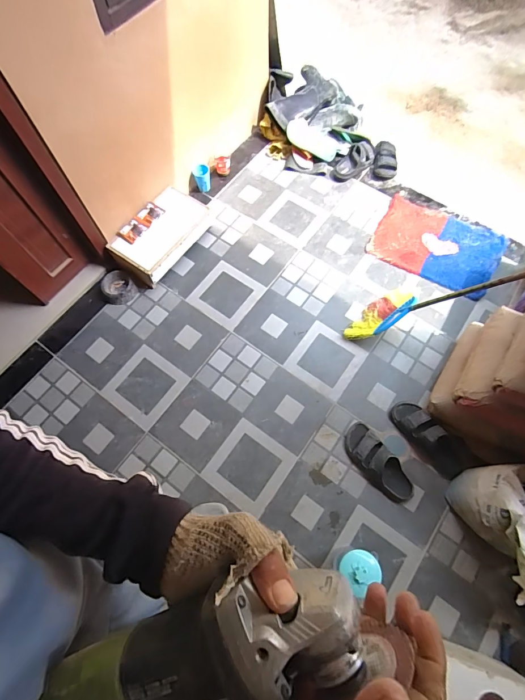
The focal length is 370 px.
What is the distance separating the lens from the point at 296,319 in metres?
1.609

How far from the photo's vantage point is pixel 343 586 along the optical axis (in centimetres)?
23.7

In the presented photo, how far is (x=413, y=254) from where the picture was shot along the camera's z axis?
1769 mm

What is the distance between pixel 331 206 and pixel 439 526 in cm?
150.5

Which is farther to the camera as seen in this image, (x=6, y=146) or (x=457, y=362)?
(x=457, y=362)

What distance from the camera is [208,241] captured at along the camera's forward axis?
178.0 centimetres

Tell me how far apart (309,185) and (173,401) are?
136.0 cm

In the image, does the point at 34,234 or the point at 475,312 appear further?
the point at 475,312

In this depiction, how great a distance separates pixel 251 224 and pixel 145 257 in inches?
22.14

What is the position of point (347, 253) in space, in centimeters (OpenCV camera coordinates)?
(40.6, -46.1, 175.8)

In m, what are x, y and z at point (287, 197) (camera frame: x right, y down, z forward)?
(0.131, -0.810, 1.943)

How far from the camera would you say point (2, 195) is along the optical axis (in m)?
1.200

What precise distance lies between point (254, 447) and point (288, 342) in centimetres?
45.8

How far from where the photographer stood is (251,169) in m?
2.003

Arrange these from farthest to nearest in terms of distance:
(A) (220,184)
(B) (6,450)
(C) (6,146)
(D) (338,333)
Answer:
(A) (220,184) → (D) (338,333) → (C) (6,146) → (B) (6,450)

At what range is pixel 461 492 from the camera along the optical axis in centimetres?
124.9

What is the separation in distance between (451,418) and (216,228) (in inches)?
52.45

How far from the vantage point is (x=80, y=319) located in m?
1.619

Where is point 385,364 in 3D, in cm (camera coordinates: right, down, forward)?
(51.3, 6.0, 153.3)

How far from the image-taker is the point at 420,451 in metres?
1.353

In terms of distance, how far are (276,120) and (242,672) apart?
7.692 ft

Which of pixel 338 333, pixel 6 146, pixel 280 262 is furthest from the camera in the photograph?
pixel 280 262

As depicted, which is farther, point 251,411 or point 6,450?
point 251,411
